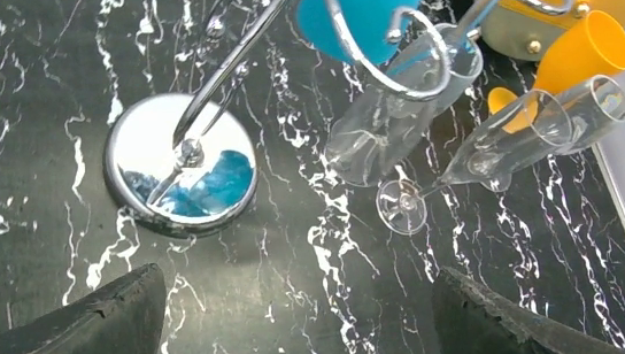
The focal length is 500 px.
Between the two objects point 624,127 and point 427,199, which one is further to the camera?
point 624,127

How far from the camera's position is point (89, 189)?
436 mm

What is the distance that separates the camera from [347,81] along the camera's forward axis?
62.5 centimetres

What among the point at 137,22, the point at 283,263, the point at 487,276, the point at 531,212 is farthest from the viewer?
the point at 531,212

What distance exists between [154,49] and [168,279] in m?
0.243

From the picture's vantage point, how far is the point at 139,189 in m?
0.435

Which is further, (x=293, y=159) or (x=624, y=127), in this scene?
(x=624, y=127)

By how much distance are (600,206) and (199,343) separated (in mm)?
636

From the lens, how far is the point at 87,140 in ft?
1.488

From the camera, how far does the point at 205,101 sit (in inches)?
13.88

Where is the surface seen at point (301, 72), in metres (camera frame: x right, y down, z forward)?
(-0.013, -0.122, 0.599)

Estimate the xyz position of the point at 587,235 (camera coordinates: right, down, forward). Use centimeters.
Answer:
(39.5, 8.4, 71.1)

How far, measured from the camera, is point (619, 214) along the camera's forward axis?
76.5 cm

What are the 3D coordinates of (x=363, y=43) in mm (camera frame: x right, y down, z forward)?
(36, -95, 364)

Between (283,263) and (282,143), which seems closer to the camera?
(283,263)

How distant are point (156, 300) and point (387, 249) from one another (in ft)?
1.418

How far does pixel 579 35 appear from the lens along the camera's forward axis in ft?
1.992

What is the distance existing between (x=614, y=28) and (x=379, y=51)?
0.423 meters

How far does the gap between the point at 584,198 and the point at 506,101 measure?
0.185 meters

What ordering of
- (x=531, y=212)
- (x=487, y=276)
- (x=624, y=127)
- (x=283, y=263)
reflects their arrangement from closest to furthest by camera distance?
(x=283, y=263) < (x=487, y=276) < (x=531, y=212) < (x=624, y=127)

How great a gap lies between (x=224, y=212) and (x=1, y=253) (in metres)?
0.185

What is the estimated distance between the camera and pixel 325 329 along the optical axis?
0.478 m

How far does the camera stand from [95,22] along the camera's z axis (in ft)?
1.665
